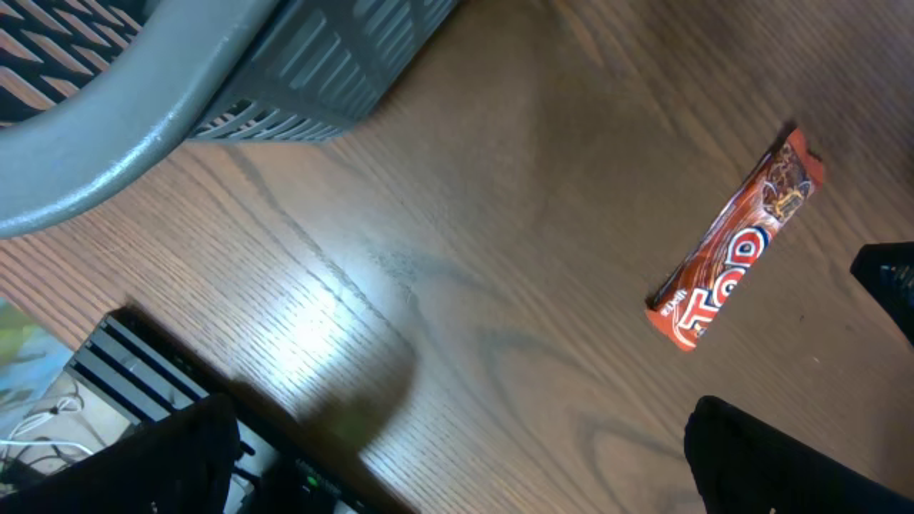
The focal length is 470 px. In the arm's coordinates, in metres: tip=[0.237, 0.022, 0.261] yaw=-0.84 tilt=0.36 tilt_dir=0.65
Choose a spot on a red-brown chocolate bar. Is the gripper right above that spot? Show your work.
Red-brown chocolate bar: at (786, 179)
Going straight down, the gripper lands at: (450, 265)
Error right in the picture ≈ 0.252 m
Error up in the picture ≈ 0.070 m
Picture right, in the arm's axes = (cos(yaw), sin(yaw)) = (cos(-0.84), sin(-0.84)) = (0.667, -0.745)
Picture up, in the arm's axes = (-sin(yaw), cos(yaw)) = (0.745, 0.667)
Move = error right × picture right + error up × picture up = 0.252 × (0.667, -0.745) + 0.070 × (0.745, 0.667) = (0.220, -0.141) m
Target = tip + move = (0.237, 0.022) + (0.220, -0.141) = (0.457, -0.119) m
Distance to move = √(0.220² + (-0.141)²) = 0.261 m
Lined up (within 0.02 m)? 0.261 ≥ 0.02, so no
